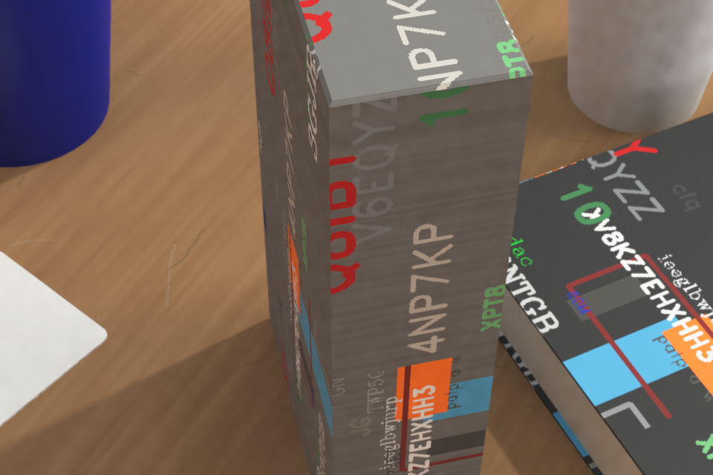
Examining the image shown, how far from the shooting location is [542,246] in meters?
0.42

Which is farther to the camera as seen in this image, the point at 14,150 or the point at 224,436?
the point at 14,150

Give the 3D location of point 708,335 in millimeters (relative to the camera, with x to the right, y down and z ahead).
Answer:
(100, 28, 399)

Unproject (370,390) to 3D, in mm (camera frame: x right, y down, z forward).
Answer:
(3, 35, 319)

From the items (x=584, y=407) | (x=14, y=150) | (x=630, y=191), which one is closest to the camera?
(x=584, y=407)

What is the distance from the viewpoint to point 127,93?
503 millimetres

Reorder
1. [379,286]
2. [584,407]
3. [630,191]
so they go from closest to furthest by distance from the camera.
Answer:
[379,286]
[584,407]
[630,191]

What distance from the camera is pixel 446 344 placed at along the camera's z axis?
0.31m

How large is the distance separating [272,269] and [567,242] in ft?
0.30

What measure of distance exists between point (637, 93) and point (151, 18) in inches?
7.27

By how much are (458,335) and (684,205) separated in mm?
147

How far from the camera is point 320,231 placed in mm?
289

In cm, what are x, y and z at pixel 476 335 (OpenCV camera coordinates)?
(2.7, 2.2, 31.3)

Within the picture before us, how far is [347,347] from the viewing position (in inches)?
12.01

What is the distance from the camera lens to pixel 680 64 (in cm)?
46.3

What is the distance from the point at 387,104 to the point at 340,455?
0.369ft

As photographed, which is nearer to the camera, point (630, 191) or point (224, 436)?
point (224, 436)

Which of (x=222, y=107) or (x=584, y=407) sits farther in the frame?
(x=222, y=107)

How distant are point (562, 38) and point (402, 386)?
0.787ft

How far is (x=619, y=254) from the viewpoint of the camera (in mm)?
419

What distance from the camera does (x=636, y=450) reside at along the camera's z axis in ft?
1.22

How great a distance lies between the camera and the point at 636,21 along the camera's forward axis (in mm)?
449
